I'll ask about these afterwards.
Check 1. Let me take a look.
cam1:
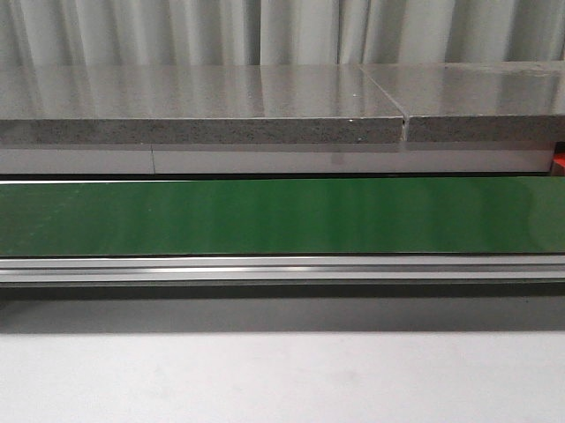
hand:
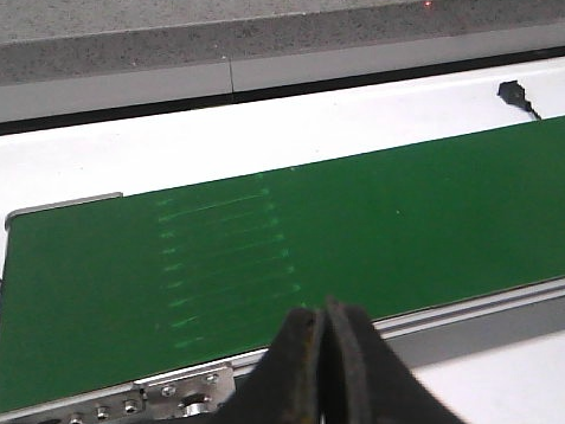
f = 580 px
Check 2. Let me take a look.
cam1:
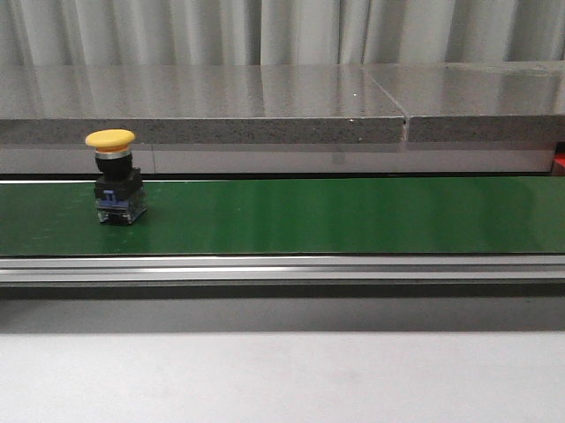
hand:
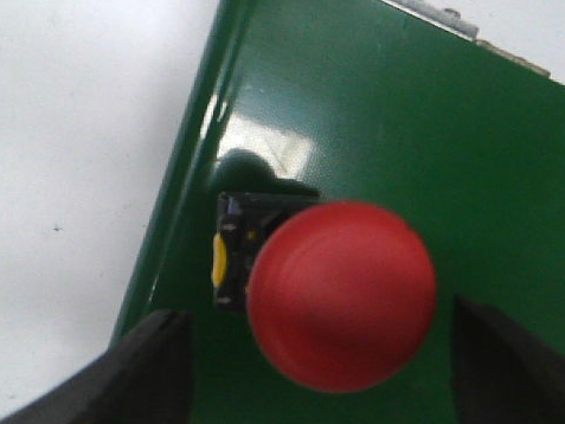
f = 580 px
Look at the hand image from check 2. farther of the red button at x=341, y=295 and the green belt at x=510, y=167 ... The green belt
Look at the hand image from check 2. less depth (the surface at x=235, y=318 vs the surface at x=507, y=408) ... The surface at x=507, y=408
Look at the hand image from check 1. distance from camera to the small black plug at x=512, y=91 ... 60.3 centimetres
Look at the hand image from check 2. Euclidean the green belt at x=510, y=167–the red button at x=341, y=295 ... 10.9 centimetres
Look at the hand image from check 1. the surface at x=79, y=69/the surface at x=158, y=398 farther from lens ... The surface at x=79, y=69
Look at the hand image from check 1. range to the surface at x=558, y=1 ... 60.0 centimetres
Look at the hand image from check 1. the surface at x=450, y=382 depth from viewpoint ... 40.2 centimetres
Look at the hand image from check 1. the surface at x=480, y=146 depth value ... 46.2 centimetres
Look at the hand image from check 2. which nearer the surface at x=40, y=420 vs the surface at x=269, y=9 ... The surface at x=40, y=420
